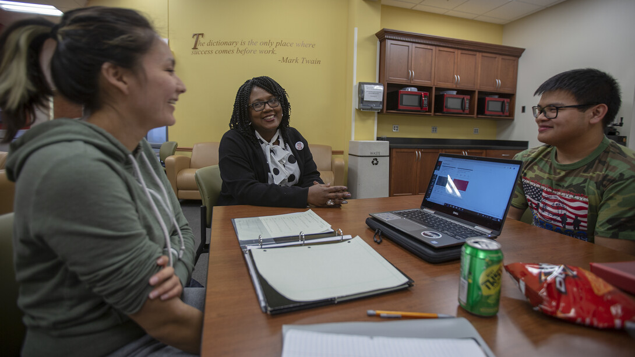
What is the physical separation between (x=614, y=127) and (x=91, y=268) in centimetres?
520

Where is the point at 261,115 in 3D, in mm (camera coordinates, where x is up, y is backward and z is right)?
(373, -1784, -330)

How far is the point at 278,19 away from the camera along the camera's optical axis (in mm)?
4578

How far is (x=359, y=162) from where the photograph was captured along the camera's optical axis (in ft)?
13.8

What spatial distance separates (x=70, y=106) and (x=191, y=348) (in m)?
0.60

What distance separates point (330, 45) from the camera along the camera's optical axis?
4746 mm

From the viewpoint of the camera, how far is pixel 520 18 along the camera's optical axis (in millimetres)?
5078

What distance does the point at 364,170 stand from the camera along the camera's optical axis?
13.8 feet

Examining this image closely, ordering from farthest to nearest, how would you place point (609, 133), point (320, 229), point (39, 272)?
point (609, 133)
point (320, 229)
point (39, 272)

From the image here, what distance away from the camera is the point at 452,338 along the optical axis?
48cm

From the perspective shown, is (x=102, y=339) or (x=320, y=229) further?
(x=320, y=229)

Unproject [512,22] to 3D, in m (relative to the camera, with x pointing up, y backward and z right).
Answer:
(2.72, -5.24, 3.39)

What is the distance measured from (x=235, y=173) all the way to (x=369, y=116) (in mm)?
3316

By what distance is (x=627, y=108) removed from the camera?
144 inches

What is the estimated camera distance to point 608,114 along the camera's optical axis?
1256mm

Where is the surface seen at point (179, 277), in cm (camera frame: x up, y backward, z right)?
(-25, -75, -34)

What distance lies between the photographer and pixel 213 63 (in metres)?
4.54

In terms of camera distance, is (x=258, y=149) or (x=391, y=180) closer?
(x=258, y=149)

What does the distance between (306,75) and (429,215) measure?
408 centimetres

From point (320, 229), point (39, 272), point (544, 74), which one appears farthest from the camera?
point (544, 74)

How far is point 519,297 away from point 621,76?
493 centimetres

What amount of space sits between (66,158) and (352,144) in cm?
407

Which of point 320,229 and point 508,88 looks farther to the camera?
point 508,88
